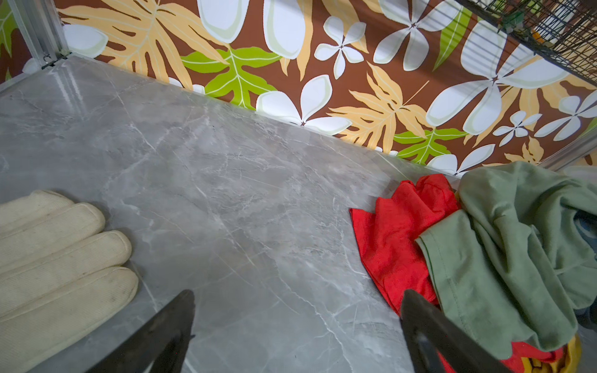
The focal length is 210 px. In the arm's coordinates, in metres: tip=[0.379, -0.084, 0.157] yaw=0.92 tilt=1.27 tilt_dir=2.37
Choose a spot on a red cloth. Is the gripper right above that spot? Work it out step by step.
Red cloth: pixel (388, 229)
Where the gripper would land: (239, 359)
Gap right in the image ≈ 0.200 m
Gap up in the image ≈ 0.152 m
Image right, in the arm's axes = (cos(yaw), sin(yaw)) = (cos(0.92), sin(0.92)) = (0.606, 0.796)
Image up, in the arm's axes = (-sin(yaw), cos(yaw)) = (-0.796, 0.606)
Move = gap right × image right + gap up × image up = 0.200 × (0.606, 0.796) + 0.152 × (-0.796, 0.606) = (0.000, 0.251) m
Target = tip + move = (0.379, -0.084) + (0.000, 0.251) = (0.379, 0.167) m
Distance to move = √(0.000² + 0.251²) = 0.251 m
Lined up (within 0.02 m)? 0.251 ≥ 0.02, so no
